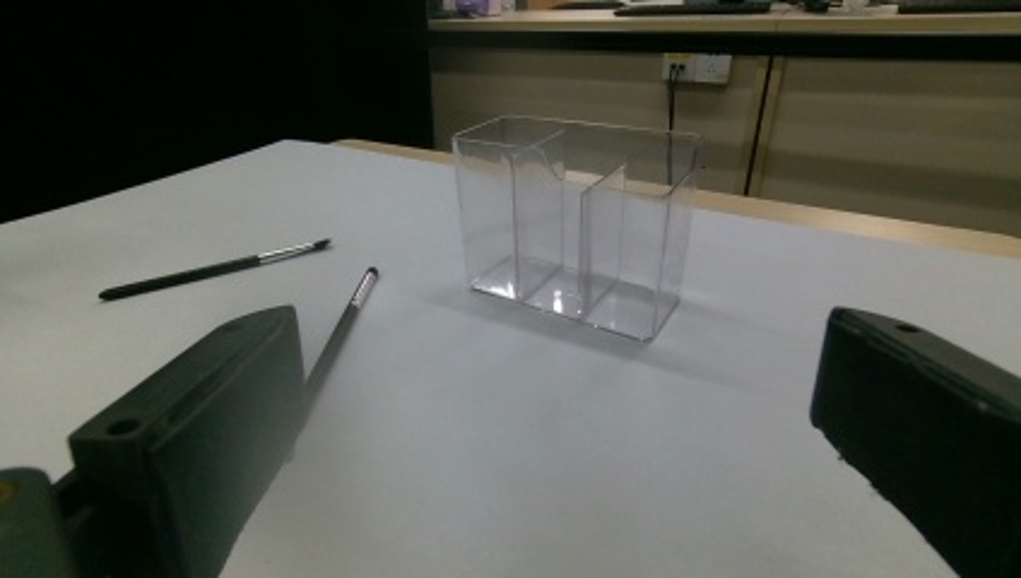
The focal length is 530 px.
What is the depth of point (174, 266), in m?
0.39
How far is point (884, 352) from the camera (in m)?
0.07
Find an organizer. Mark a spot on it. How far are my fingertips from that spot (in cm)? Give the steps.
Where the fingertips would meet: at (551, 318), depth ≈ 11.2 cm
Organizer: at (576, 189), depth ≈ 26.6 cm
Forward = object depth - fingertip depth = 26.6 - 11.2 = 15.4 cm
Right of the fingertips ≈ 2.5 cm
Down from the fingertips ≈ -5.7 cm
Total distance = sqrt(forward^2 + right^2 + down^2) = sqrt(15.4^2 + 2.5^2 + (-5.7)^2) = 16.6 cm
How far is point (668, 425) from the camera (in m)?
0.23
